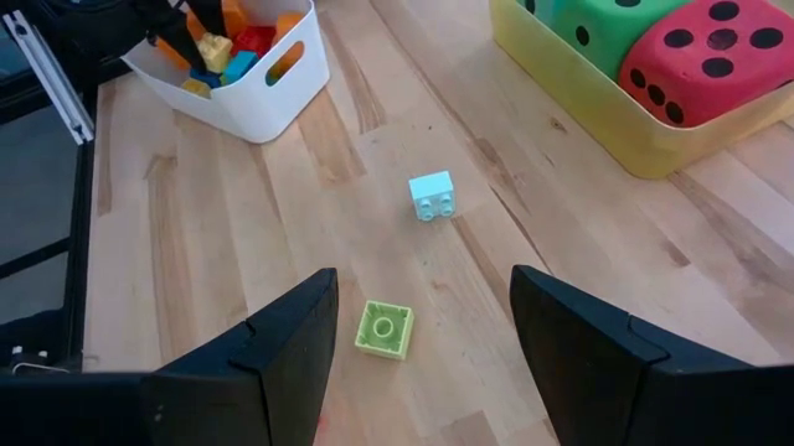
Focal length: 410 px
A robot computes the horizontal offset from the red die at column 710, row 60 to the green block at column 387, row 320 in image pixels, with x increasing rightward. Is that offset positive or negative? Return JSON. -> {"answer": "negative"}
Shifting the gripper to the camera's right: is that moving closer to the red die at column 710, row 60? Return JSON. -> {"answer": "yes"}
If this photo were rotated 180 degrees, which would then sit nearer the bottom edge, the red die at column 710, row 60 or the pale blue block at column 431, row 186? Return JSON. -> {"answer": "the red die"}
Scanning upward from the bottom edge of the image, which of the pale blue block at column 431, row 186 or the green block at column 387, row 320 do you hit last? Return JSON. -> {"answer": "the pale blue block"}
